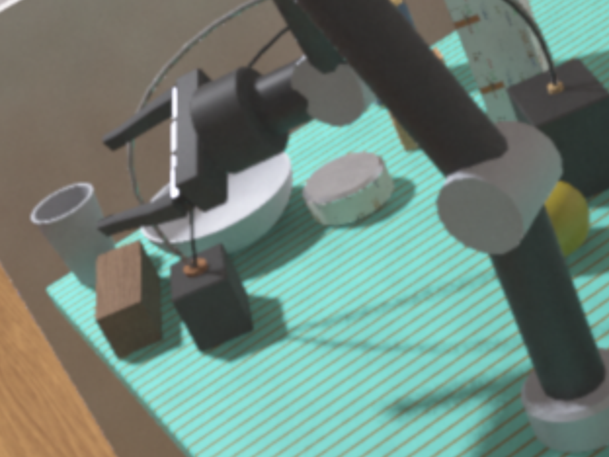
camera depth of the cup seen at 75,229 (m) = 1.4
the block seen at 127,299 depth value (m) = 1.2
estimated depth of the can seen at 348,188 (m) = 1.3
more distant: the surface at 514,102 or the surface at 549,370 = surface at 514,102
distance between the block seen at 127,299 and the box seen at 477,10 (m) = 0.4
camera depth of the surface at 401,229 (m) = 1.2
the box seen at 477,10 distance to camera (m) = 1.2
